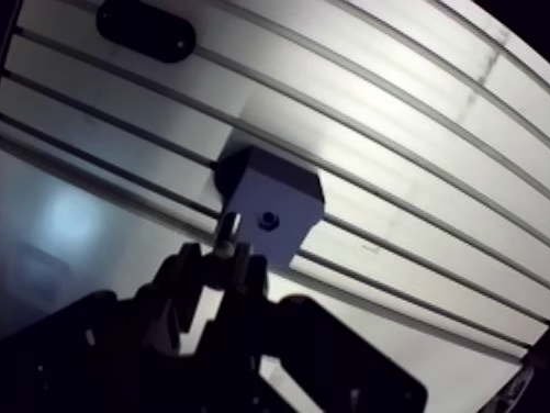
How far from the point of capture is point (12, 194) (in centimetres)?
41.8

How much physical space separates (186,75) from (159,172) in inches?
4.08

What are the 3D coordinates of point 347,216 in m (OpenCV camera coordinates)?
(0.076, 0.011, 0.440)

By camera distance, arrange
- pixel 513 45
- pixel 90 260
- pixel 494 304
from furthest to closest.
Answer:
pixel 494 304, pixel 90 260, pixel 513 45

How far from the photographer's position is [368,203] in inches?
17.04

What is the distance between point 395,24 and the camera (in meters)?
0.36

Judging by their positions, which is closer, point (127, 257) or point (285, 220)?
point (285, 220)

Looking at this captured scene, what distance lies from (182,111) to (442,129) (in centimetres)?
26.0

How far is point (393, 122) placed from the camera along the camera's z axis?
15.65 inches

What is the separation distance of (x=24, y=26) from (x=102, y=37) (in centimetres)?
9.7

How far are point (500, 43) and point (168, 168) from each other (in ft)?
1.19

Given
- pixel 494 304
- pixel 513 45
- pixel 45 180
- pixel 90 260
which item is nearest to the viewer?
pixel 513 45

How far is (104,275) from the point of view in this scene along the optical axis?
46.1 centimetres

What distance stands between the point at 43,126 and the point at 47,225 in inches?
4.46

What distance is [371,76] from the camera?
0.39 m

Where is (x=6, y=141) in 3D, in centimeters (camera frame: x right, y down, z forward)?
(-30.7, -7.6, 40.5)

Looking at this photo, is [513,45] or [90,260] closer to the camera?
[513,45]

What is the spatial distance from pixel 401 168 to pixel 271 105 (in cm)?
14.5

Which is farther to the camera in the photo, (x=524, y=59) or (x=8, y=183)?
(x=8, y=183)

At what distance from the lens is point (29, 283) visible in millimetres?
468

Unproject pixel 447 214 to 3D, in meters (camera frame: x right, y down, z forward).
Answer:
(0.190, 0.008, 0.437)

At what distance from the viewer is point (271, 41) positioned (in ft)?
1.21

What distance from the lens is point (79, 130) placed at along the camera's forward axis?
40.2cm
